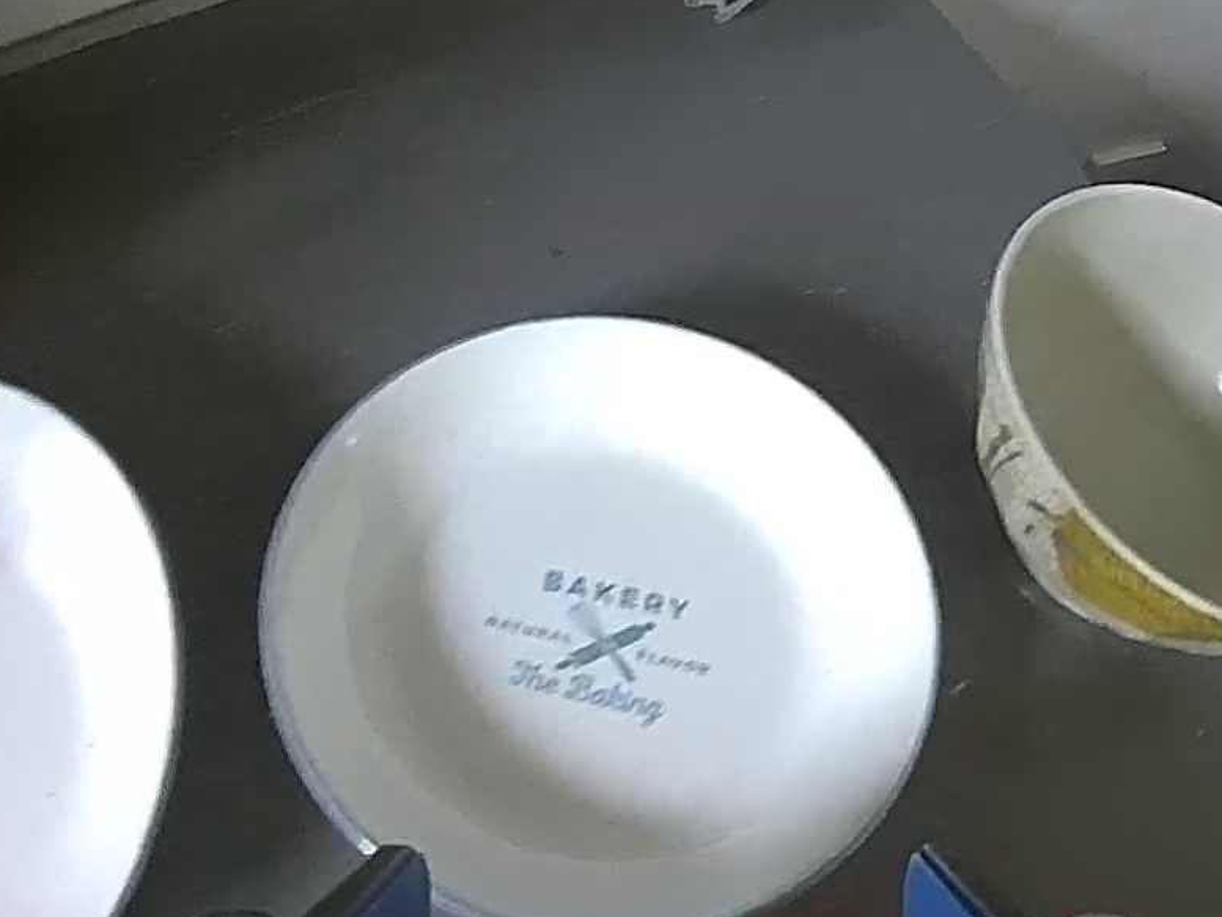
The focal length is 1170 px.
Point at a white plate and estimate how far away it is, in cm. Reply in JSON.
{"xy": [601, 609], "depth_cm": 31.2}
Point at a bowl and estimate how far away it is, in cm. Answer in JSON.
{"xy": [1203, 460], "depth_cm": 36.7}
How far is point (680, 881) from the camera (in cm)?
27.5
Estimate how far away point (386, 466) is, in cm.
30.2
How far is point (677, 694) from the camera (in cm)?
30.5
